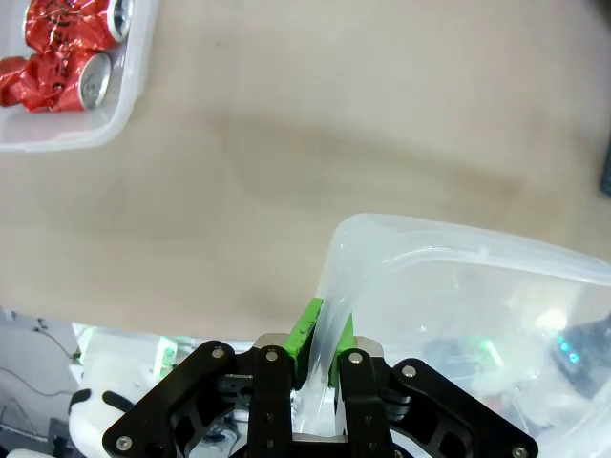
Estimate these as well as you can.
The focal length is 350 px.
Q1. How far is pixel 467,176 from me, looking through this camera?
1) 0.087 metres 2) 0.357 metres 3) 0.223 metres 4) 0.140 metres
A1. 2

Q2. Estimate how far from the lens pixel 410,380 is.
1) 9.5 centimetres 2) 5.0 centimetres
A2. 1

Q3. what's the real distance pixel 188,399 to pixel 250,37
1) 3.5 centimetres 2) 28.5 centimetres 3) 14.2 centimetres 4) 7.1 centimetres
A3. 2

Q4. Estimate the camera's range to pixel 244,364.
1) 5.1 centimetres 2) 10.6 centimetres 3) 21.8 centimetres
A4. 2

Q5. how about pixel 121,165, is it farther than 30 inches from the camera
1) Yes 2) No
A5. 2

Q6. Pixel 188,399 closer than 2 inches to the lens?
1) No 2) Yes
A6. 1

